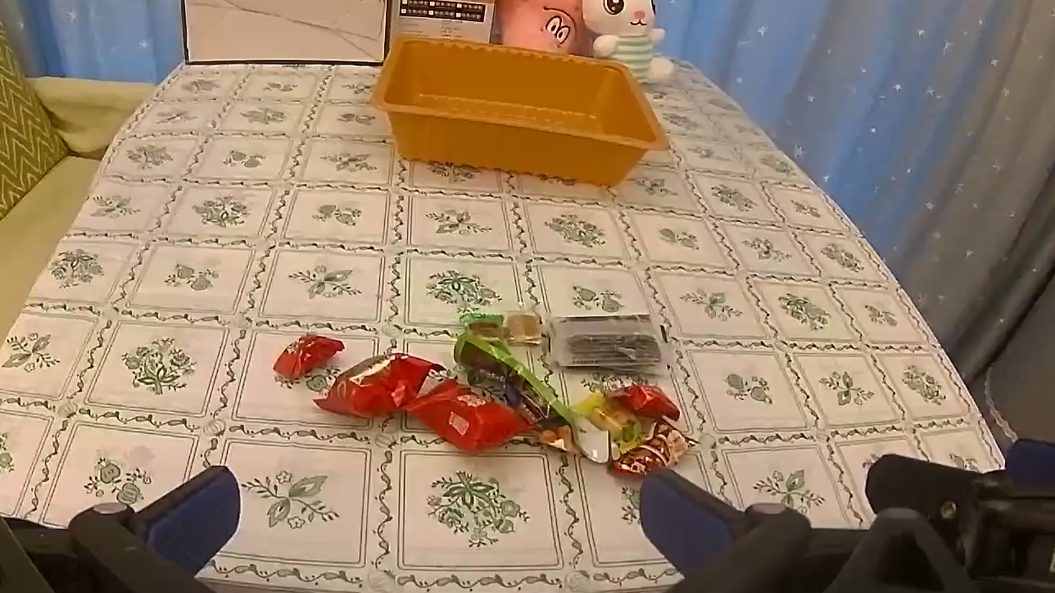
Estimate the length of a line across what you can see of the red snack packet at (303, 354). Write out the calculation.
Actual size: about 4.1 cm
Endpoints: (276, 373), (330, 338)
Apparent size = sqrt((330 - 276)^2 + (373 - 338)^2) = 64 px
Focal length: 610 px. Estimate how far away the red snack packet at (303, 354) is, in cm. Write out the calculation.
Depth = focal length * actual size / apparent size = 610 * 4.1 / 64 = 39.1 cm
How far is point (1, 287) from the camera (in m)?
0.878
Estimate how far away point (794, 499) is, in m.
0.336
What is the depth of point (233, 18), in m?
0.694
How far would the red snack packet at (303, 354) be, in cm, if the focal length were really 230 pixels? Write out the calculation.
Depth = focal length * actual size / apparent size = 230 * 4.1 / 64 = 14.7 cm
